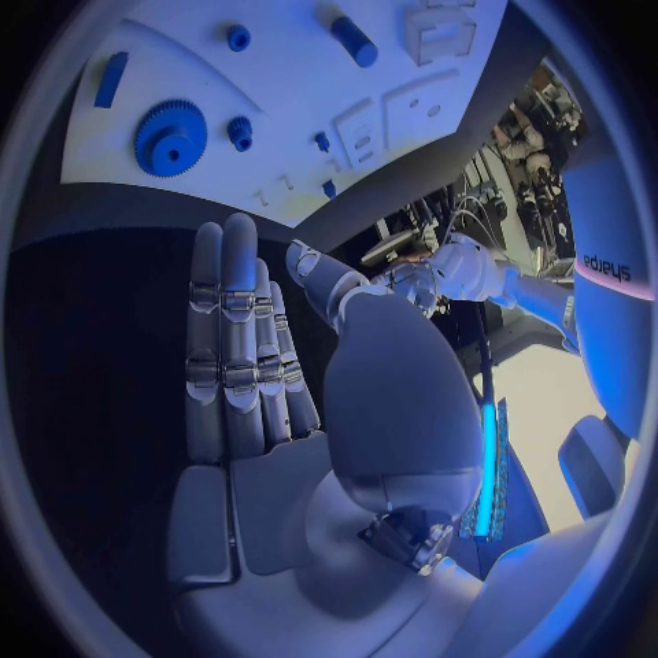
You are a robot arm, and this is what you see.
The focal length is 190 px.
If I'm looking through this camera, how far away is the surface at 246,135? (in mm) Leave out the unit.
112
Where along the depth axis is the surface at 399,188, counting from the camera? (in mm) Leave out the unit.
430
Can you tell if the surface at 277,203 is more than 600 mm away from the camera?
no
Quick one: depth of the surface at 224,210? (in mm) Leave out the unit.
220
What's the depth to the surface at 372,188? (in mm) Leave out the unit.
378
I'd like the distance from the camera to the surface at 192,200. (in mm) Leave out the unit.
168
